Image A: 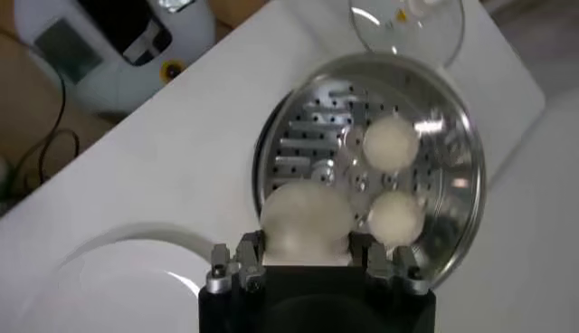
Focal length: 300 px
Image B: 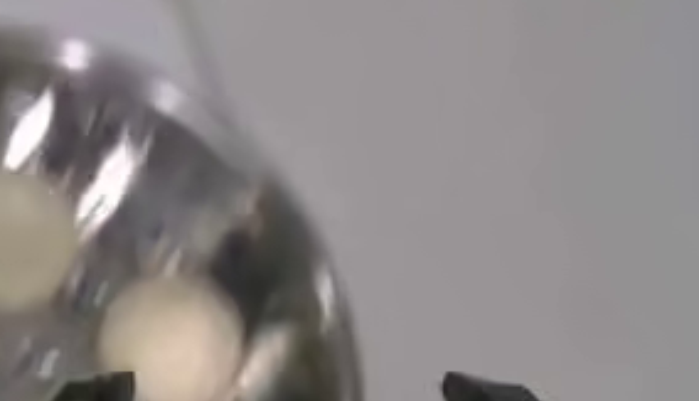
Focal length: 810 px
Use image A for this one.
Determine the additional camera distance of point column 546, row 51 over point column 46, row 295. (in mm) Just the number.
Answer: 588
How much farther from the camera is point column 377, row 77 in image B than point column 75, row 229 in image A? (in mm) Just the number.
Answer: 235
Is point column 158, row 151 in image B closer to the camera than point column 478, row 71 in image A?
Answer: Yep
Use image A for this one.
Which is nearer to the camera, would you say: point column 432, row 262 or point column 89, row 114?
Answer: point column 432, row 262
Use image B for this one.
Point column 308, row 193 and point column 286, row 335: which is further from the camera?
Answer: point column 308, row 193
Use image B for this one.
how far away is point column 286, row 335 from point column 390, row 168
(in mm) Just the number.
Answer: 257
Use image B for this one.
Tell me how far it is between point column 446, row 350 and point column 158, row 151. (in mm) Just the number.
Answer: 272
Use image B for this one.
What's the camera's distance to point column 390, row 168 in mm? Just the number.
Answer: 659
